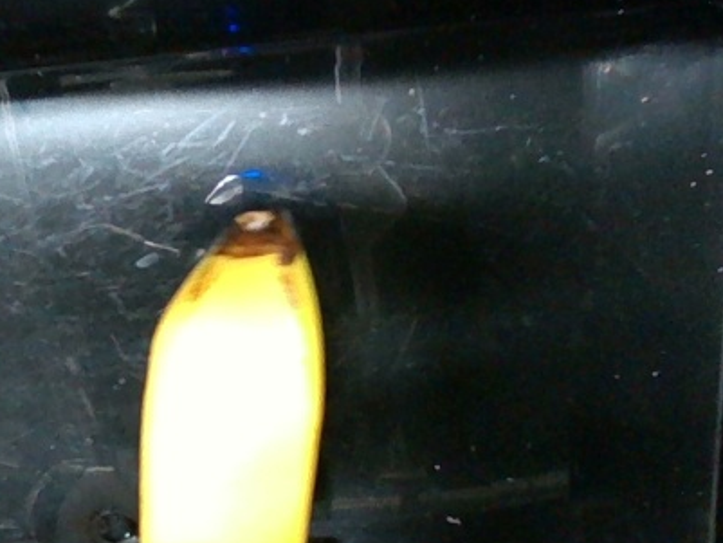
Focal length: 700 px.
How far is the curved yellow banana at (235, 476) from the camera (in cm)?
13.5
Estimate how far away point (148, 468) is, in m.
0.134
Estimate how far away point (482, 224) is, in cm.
15.6
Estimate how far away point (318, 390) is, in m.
0.135
